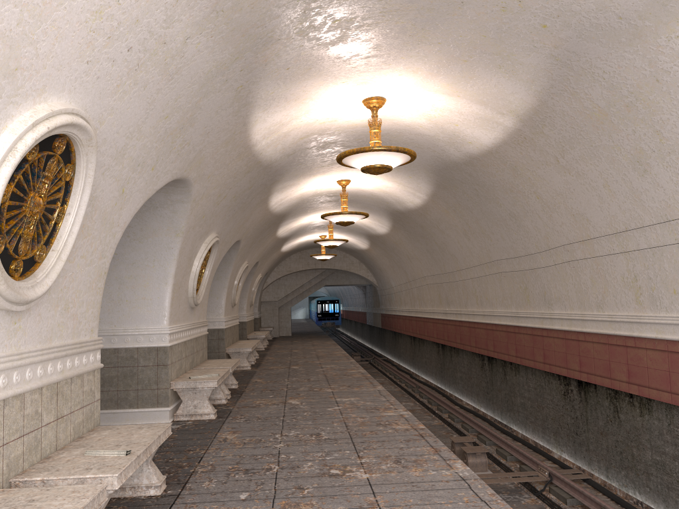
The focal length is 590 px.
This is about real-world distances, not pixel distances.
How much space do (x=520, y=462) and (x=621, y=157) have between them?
5036 mm

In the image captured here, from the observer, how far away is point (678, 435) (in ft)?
20.5

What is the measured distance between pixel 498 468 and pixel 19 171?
8.09m

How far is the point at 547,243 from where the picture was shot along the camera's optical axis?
28.4 ft

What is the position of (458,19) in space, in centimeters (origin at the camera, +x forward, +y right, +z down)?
(531, 108, -212)

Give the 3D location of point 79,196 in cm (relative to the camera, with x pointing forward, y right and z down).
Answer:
(389, -172, -38)

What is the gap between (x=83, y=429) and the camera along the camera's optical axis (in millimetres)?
4561

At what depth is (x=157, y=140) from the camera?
16.2 feet

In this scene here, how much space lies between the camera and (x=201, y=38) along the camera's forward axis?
4.24m

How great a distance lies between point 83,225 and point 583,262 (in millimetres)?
6212

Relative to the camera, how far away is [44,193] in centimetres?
348

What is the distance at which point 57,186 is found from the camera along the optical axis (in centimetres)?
363

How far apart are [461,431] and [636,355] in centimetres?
511

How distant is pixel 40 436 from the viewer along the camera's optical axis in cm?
379

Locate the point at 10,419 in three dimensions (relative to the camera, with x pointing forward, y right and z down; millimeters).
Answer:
(3404, -1906, 954)

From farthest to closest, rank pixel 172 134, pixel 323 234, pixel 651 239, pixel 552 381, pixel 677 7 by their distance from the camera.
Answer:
pixel 323 234
pixel 552 381
pixel 651 239
pixel 172 134
pixel 677 7

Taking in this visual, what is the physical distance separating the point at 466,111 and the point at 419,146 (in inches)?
75.7

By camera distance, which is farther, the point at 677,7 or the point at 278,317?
the point at 278,317

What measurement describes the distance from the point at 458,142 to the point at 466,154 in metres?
0.37

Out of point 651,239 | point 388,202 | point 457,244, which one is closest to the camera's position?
point 651,239

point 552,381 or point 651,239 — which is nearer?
point 651,239

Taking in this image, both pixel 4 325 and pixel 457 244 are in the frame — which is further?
pixel 457 244

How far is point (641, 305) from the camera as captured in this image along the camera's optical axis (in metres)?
6.67
